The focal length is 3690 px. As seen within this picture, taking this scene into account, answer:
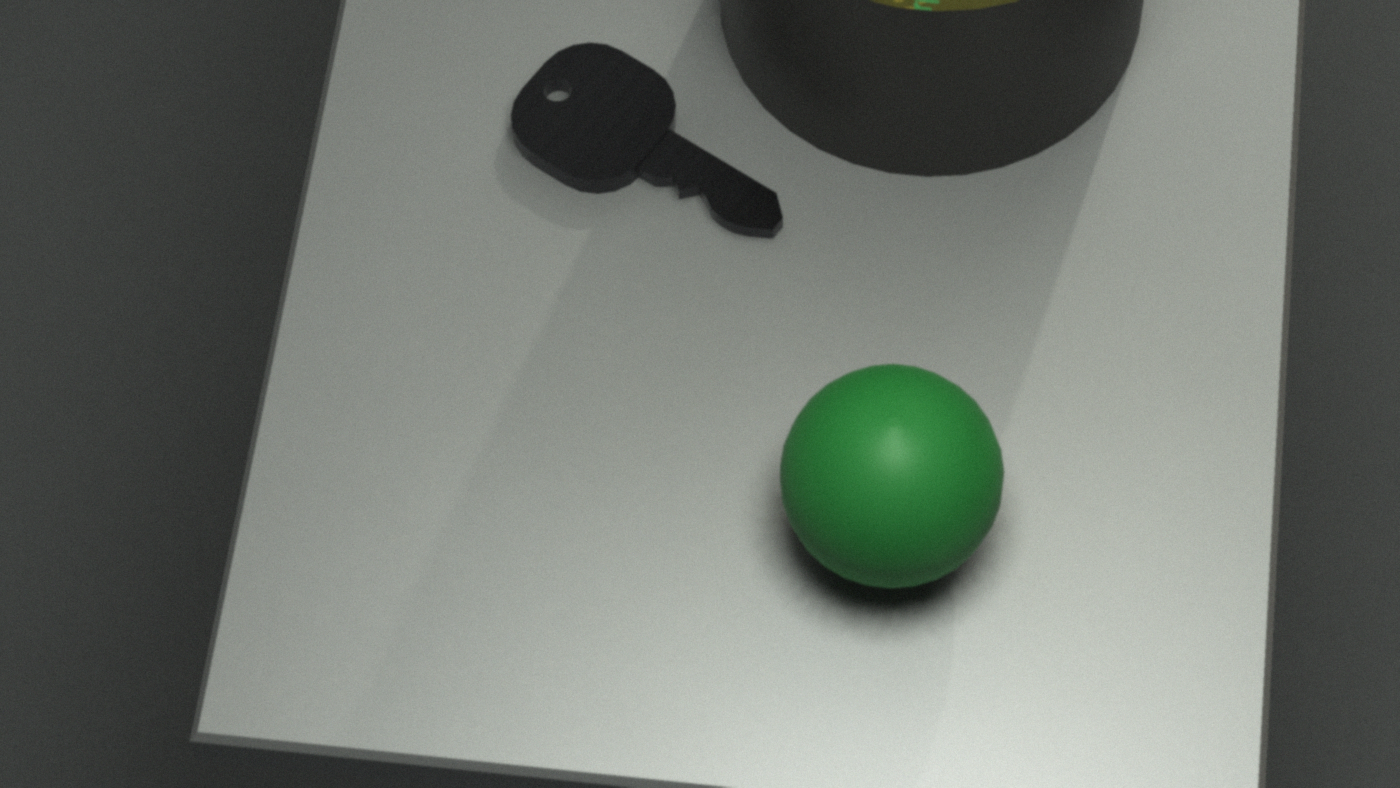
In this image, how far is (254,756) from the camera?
1.557ft

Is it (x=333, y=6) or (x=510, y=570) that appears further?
(x=333, y=6)

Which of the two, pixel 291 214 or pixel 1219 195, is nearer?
pixel 1219 195

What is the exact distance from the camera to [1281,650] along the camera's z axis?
0.63 meters

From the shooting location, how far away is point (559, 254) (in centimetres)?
50.6

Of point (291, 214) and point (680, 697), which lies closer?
point (680, 697)

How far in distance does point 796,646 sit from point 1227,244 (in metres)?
0.09

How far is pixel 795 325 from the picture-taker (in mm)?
499

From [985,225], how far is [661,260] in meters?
0.04

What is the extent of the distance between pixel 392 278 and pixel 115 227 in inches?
7.17

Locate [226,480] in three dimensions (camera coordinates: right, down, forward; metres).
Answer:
(-0.083, 0.015, 0.648)

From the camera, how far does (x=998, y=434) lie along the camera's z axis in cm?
49.1

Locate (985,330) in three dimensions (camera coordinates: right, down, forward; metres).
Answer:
(0.039, -0.009, 0.498)

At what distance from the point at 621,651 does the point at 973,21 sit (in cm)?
9.3

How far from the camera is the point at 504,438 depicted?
1.614ft

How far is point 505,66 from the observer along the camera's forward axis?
0.52 metres

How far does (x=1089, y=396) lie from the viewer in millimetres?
493
